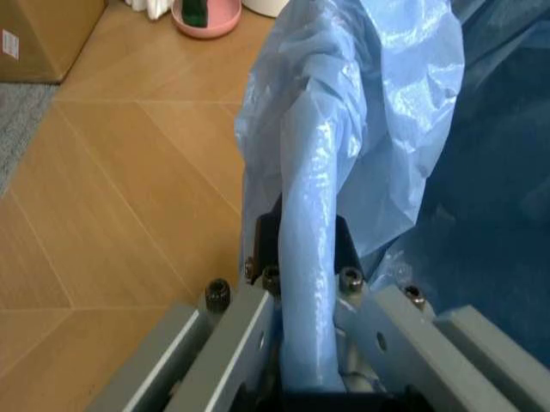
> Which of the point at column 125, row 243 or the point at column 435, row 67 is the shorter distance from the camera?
the point at column 435, row 67
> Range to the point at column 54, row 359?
40.5 centimeters
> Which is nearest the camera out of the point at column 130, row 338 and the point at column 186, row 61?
the point at column 130, row 338
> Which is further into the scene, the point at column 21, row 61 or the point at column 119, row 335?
the point at column 21, row 61
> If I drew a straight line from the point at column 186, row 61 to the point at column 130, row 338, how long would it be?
55.4 centimeters
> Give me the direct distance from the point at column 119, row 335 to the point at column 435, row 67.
47.3 centimeters
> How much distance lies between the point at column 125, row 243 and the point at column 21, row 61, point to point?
45.7 centimeters
